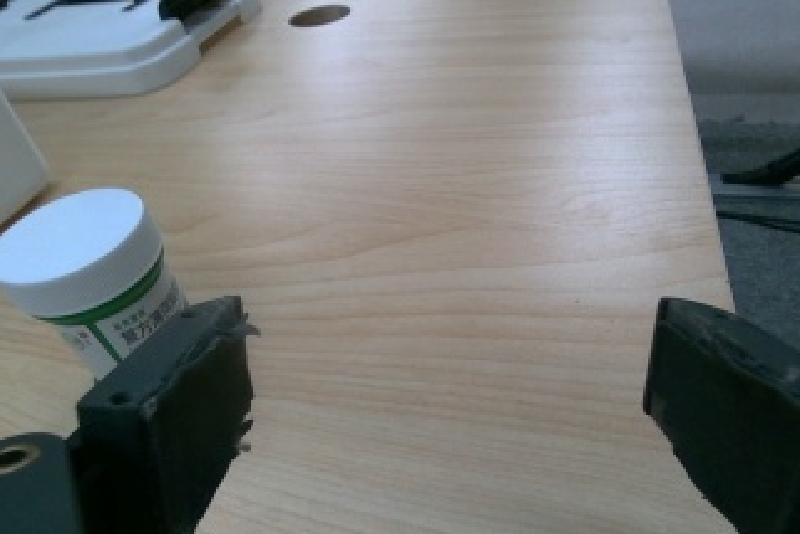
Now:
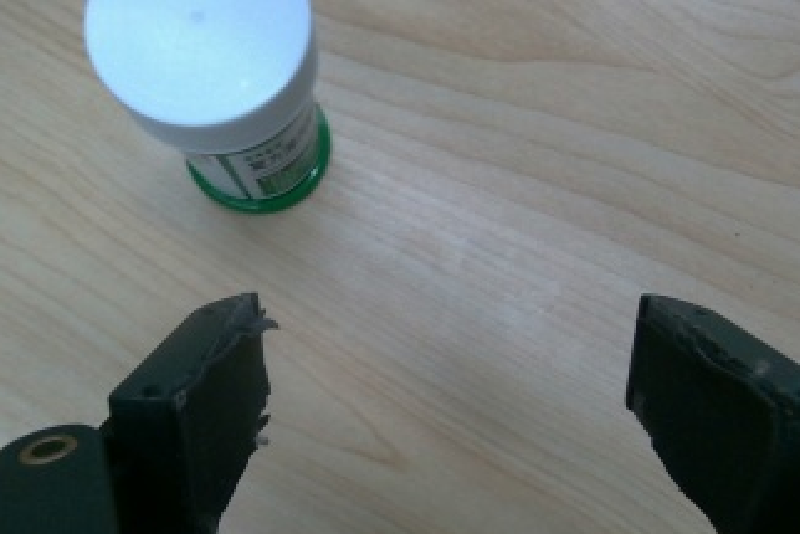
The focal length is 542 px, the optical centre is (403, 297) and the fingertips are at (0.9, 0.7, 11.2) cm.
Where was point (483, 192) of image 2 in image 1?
[346, 337]
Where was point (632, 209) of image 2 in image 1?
[477, 311]
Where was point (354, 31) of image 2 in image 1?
[225, 272]
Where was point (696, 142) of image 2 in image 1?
[514, 256]
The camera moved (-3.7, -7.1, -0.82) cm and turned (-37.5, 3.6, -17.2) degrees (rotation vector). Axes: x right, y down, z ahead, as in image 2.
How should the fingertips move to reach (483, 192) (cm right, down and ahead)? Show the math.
Same point in image 1: (346, 337)
Lens distortion: small
Corrected for the turn = (346, 337) rotated by (37.5, -3.6, 17.2) degrees = (346, -86)
Shift in y = -86 - 192 = -278 px
Pixels from centre = -86 - 297 = -383 px
Depth = (focal length * move down - pixels from centre * move ahead) / shift = (542 * (-7.1) - (-383) * (-0.82)) / (-278) = (-3848.2 - 314.06) / (-278) = -4162.26 / (-278) = 15.0 cm
Right of the camera = (x - centre x) * depth / focal length = (483 - 403) * 15.0 / 542 = 2.2 cm
Down from the camera = (y - centre y) * depth / focal length = (192 - 297) * 15.0 / 542 = -2.9 cm
Offset = (right, down, depth) - fingertips = (2.2, -2.9, 15.0) - (0.9, 0.7, 11.2) = (1.3, -3.6, 3.8) cm
If I closed now, would that point be between the fingertips? no
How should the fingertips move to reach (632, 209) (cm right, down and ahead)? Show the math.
Same point in image 1: (477, 311)
Lens distortion: small
Corrected for the turn = (477, 311) rotated by (37.5, -3.6, 17.2) degrees = (507, -65)
Shift in y = -65 - 209 = -274 px
Pixels from centre = -65 - 297 = -362 px
Depth = (focal length * move down - pixels from centre * move ahead) / shift = (542 * (-7.1) - (-362) * (-0.82)) / (-274) = (-3848.2 - 296.84) / (-274) = -4145.04 / (-274) = 15.1 cm
Right of the camera = (x - centre x) * depth / focal length = (632 - 403) * 15.1 / 542 = 6.4 cm
Down from the camera = (y - centre y) * depth / focal length = (209 - 297) * 15.1 / 542 = -2.5 cm
Offset = (right, down, depth) - fingertips = (6.4, -2.5, 15.1) - (0.9, 0.7, 11.2) = (5.5, -3.2, 3.9) cm
If I closed now, would that point be between the fingertips? no
